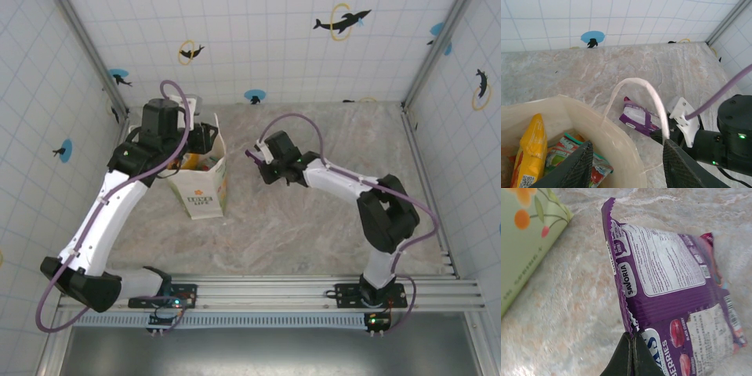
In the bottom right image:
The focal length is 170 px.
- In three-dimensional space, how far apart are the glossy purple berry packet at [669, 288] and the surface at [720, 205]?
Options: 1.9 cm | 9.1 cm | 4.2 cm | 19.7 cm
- 19.7 cm
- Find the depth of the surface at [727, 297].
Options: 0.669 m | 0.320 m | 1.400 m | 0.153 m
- 0.153 m
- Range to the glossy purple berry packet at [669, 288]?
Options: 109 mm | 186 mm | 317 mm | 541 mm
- 109 mm
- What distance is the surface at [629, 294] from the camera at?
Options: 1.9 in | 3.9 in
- 3.9 in
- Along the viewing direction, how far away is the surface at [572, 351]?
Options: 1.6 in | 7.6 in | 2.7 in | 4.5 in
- 7.6 in
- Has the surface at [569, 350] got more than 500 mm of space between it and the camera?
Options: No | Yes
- No
